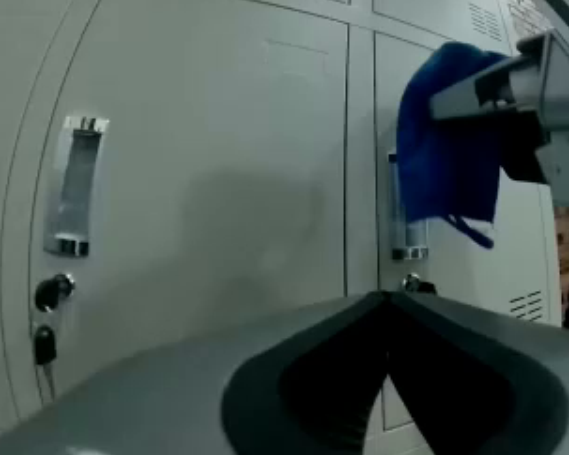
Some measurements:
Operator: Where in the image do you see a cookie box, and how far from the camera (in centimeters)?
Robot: not in this picture
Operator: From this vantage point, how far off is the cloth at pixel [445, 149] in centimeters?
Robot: 19.1 cm
